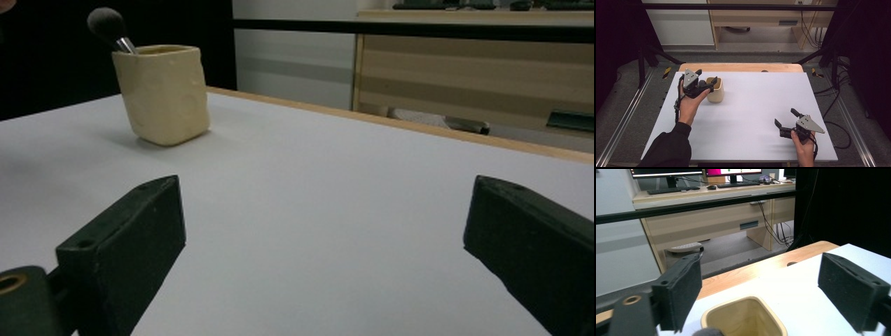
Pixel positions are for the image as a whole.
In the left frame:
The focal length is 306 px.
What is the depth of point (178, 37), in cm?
129.9
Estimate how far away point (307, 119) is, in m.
0.461
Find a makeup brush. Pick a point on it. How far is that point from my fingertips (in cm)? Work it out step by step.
Where the fingertips would meet: pixel (320, 185), depth: about 11.2 cm
Makeup brush: pixel (108, 25), depth: about 33.5 cm
Forward = object depth - fingertip depth = 33.5 - 11.2 = 22.3 cm
Right of the fingertips: about -21.7 cm
Down from the fingertips: about -16.4 cm
Distance = sqrt(forward^2 + right^2 + down^2) = sqrt(22.3^2 + (-21.7)^2 + (-16.4)^2) = 35.2 cm
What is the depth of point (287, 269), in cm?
20.2
